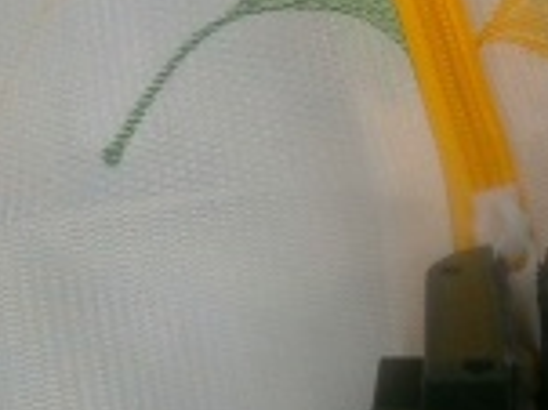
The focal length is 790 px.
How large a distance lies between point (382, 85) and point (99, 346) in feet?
0.20

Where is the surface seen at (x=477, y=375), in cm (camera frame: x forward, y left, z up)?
(7.4, -2.0, -1.6)

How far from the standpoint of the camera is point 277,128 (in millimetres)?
133

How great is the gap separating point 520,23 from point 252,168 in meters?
0.05

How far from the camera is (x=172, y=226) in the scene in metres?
0.13

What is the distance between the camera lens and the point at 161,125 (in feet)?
0.44

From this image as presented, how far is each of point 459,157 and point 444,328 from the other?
3.9cm

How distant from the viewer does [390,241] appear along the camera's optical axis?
0.11 m

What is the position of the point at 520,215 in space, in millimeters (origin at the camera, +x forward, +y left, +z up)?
(109, -35, -1)

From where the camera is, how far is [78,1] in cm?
14.1

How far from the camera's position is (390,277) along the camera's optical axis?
111 mm

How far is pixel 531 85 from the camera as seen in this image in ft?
0.42

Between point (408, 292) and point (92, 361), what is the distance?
0.05m

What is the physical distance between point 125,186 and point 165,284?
0.02m

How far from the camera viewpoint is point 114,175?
0.13m

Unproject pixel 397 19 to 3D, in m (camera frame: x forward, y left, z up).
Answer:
(0.136, -0.021, 0.031)

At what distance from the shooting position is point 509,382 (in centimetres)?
7.4

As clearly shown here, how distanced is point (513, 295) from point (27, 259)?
0.08 metres
